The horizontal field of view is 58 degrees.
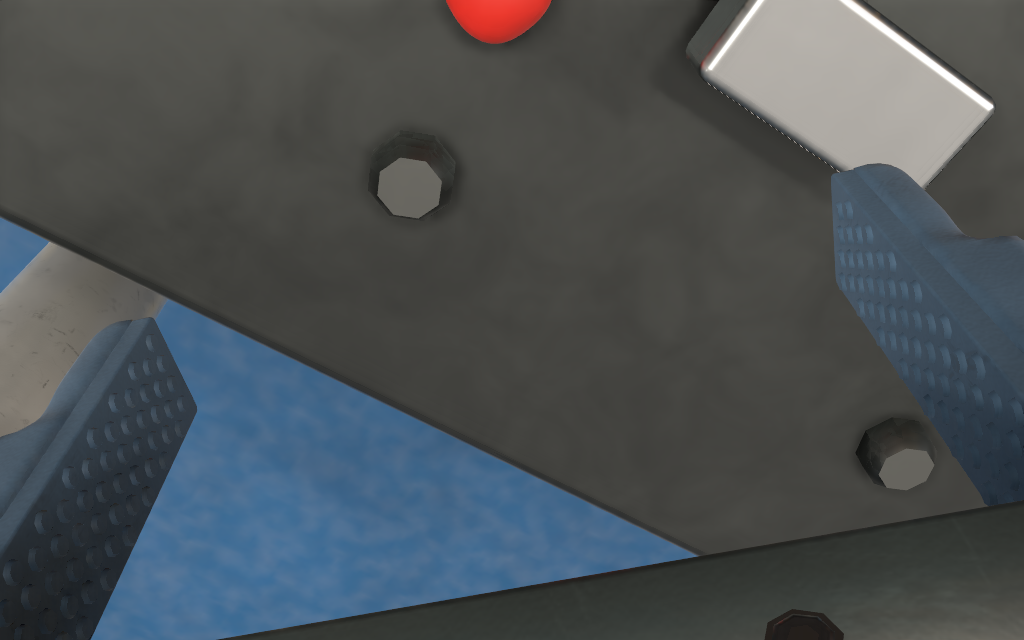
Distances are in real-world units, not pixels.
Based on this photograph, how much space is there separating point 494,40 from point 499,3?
0.024m

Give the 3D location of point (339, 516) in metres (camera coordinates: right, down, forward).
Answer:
(-0.333, 0.379, 1.775)

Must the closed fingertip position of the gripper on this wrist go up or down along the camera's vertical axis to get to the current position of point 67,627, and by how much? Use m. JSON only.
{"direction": "down", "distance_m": 0.042}

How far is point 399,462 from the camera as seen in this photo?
1.711 metres

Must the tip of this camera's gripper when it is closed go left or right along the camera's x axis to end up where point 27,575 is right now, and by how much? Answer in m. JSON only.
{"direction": "left", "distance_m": 0.054}

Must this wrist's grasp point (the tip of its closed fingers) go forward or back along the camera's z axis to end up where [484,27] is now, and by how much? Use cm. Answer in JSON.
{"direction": "forward", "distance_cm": 23.4}

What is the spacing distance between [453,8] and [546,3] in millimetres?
39

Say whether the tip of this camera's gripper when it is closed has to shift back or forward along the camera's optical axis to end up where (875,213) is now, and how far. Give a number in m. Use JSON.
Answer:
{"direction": "back", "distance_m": 0.025}

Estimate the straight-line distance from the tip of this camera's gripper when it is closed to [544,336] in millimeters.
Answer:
359

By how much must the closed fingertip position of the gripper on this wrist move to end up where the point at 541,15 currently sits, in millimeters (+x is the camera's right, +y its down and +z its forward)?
(16, -127, 244)

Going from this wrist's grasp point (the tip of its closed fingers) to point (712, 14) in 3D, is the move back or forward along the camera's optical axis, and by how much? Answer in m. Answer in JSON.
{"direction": "forward", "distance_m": 0.243}

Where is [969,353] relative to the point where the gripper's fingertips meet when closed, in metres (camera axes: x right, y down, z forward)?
(0.054, 0.007, -0.051)

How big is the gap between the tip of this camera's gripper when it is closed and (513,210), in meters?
0.324

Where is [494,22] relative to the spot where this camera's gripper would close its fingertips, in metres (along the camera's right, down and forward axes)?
(-0.004, -0.120, 0.231)

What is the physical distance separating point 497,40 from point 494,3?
24 mm

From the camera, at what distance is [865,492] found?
0.572 m

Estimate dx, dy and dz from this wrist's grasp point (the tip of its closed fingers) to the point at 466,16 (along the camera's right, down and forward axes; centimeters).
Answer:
(-1.6, -12.3, 23.2)

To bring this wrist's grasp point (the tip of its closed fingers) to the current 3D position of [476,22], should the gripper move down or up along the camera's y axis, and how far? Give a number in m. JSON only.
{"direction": "up", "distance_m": 0.121}

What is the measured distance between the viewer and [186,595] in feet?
6.153

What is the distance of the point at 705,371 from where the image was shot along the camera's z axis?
52.4 cm
